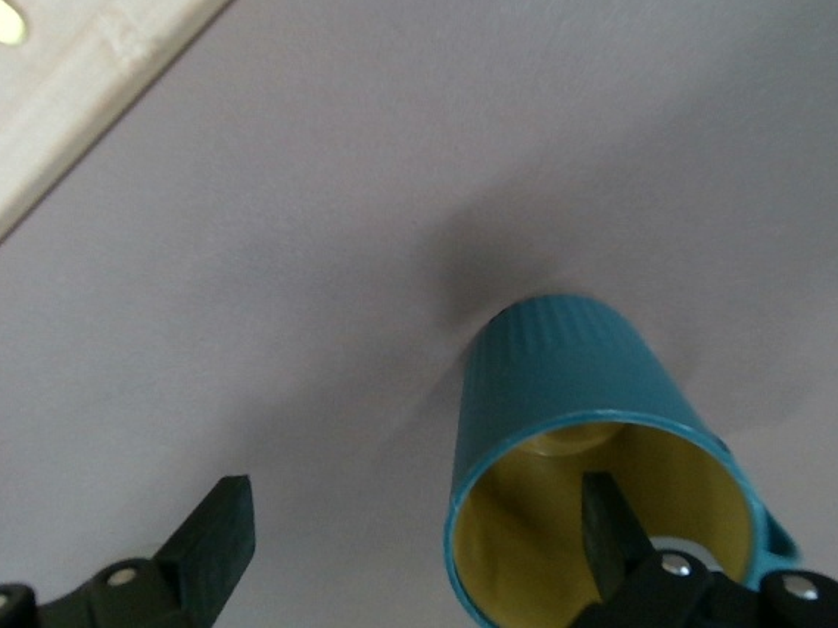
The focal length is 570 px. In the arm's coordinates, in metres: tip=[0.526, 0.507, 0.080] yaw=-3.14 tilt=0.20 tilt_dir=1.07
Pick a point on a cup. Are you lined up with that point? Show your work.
Cup: pixel (567, 360)
Spot straight below the gripper: (444, 372)
Gap right in the picture ≈ 0.043 m
Gap up in the picture ≈ 0.034 m
Picture right, in the arm's axes = (cos(yaw), sin(yaw)) = (cos(-3.14), sin(-3.14)) = (-1.000, -0.002)
Picture up, in the arm's axes = (-sin(yaw), cos(yaw)) = (0.002, -1.000)
Move = gap right × picture right + gap up × picture up = 0.043 × (-1.000, -0.002) + 0.034 × (0.002, -1.000) = (-0.043, -0.034) m
New position = tip + move = (0.526, 0.507) + (-0.043, -0.034) = (0.483, 0.473) m
Distance to move = √((-0.043)² + (-0.034)²) = 0.055 m
Lined up (within 0.02 m)? 0.055 ≥ 0.02, so no
